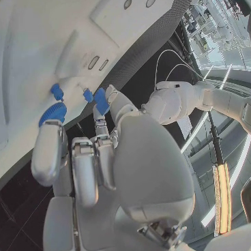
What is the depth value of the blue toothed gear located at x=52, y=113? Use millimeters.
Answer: 123 millimeters or so.
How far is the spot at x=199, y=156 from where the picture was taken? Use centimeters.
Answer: Approximately 239.0 centimeters.
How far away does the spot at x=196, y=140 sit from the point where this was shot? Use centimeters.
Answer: Maybe 274.2 centimeters.
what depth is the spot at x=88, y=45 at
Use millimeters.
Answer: The spot at x=88, y=45 sits about 91 millimeters away.
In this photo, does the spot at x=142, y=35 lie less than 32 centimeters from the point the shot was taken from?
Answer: Yes.
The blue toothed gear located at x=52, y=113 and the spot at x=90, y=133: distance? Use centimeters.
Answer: That's roughly 88.8 centimeters.
